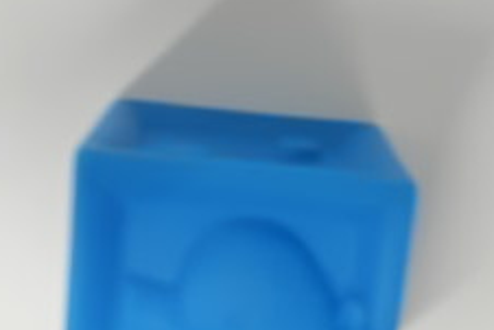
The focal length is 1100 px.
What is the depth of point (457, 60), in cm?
21.5
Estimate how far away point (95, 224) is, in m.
0.171
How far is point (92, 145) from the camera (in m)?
0.171
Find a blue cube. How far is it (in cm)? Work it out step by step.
Location: (241, 239)
Edge pixels: (70, 276), (399, 306)
Size in pixels = √((399 - 70)² + (306 - 276)²) = 330 px
Physical size ≈ 5.2 cm
Distance from the camera = focal length · physical size / size in pixels = 1100 · 5.2 / 330 = 17.3 cm
